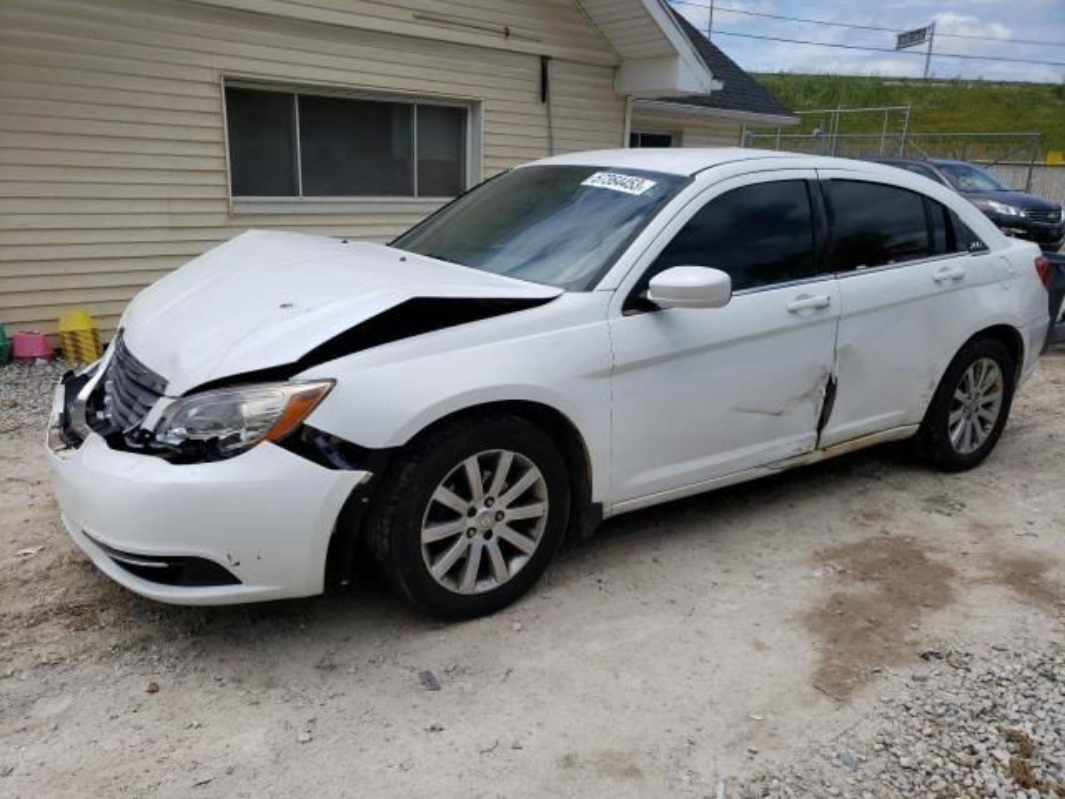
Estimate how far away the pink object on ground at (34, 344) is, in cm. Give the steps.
Opposite edges: (11, 349), (52, 349)
Physical span ~ 32.4 cm
Span in pixels = 52 - 11 = 41 px
Focal length ~ 870 px
Depth = focal length * physical span / span in pixels = 870 * 32.4 / 41 = 687.5 cm
